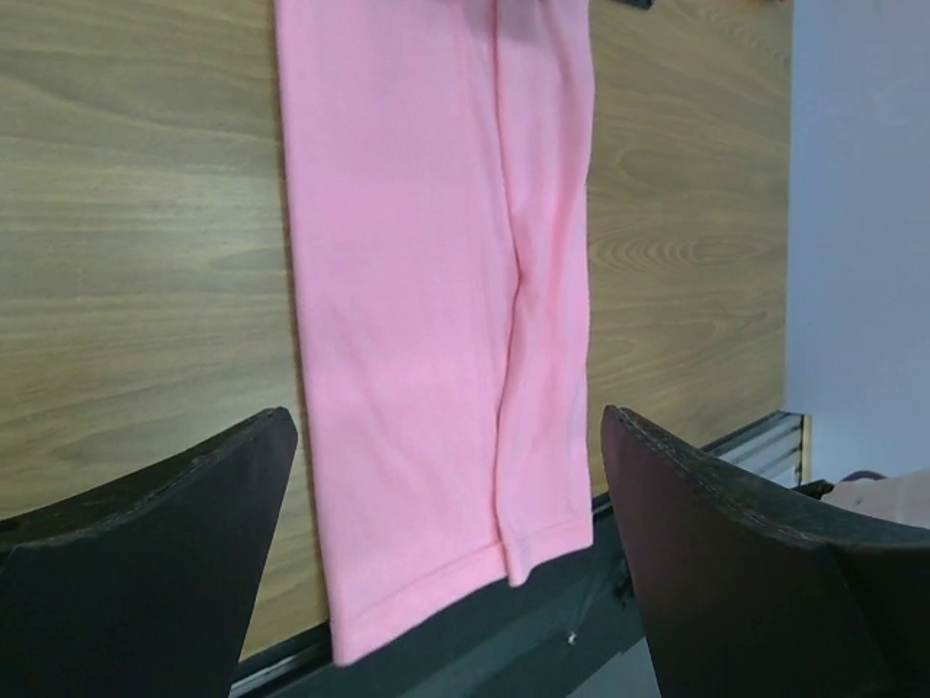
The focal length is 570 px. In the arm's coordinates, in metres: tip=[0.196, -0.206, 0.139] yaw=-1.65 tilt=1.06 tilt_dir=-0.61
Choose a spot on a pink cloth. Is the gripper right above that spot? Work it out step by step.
Pink cloth: pixel (438, 115)
Spot straight below the gripper: (253, 385)
Error right in the image ≈ 0.098 m
Error up in the image ≈ 0.138 m
Image right, in the arm's axes = (cos(yaw), sin(yaw)) = (cos(-1.65), sin(-1.65)) = (-0.079, -0.997)
Image up, in the arm's axes = (-sin(yaw), cos(yaw)) = (0.997, -0.079)
Move = error right · image right + error up · image up = 0.098 · (-0.079, -0.997) + 0.138 · (0.997, -0.079) = (0.130, -0.109) m
New position = tip + move = (0.196, -0.206) + (0.130, -0.109) = (0.326, -0.315) m
Distance to move = √(0.130² + (-0.109)²) = 0.170 m
Lined up (within 0.02 m)? 0.170 ≥ 0.02, so no
